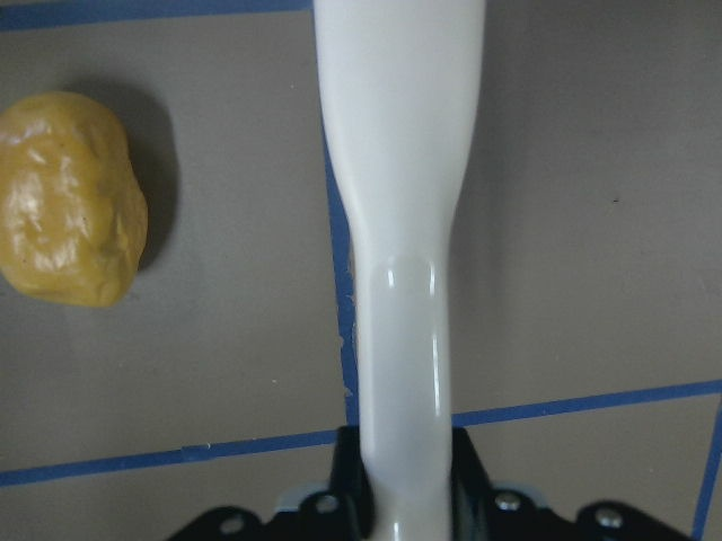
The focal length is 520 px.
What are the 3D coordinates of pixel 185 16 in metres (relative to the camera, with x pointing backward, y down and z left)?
(-0.231, -0.112, 0.081)

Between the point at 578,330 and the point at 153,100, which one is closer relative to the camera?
the point at 153,100

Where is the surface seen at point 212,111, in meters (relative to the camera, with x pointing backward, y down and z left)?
(-0.246, -0.074, 0.073)

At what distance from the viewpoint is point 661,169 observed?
0.282 m

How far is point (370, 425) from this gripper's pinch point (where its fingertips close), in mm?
50

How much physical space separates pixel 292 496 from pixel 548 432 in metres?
0.166

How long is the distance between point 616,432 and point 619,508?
265 mm

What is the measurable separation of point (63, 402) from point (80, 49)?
0.606 ft

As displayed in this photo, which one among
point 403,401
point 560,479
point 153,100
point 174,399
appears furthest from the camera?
point 560,479

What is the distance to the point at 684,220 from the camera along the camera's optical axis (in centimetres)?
29.4

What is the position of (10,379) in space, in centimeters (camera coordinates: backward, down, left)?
(-27.8, 6.0, 19.1)

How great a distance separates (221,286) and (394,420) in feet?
0.597

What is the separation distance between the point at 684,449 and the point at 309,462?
25.1 centimetres

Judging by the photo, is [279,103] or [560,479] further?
[560,479]

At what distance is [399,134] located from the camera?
0.105 meters

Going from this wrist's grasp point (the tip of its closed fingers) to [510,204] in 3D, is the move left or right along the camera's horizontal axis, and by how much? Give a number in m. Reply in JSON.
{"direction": "right", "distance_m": 0.065}

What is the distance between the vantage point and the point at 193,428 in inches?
11.84

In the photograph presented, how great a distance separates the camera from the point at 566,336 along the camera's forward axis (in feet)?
1.017

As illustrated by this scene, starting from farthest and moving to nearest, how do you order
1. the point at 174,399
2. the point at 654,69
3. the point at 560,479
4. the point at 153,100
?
1. the point at 560,479
2. the point at 174,399
3. the point at 654,69
4. the point at 153,100

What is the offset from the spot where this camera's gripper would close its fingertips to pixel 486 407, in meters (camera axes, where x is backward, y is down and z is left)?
(-0.161, 0.026, -0.062)

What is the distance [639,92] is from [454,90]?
0.682ft

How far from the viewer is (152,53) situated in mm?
235

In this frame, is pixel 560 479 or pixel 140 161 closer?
pixel 140 161

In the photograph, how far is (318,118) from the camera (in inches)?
9.94

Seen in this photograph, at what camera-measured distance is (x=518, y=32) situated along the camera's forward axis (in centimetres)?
25.0

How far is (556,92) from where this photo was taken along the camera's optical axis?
0.262m

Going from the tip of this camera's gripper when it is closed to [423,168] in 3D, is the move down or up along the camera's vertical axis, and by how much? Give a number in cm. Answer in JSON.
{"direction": "up", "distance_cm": 8.0}
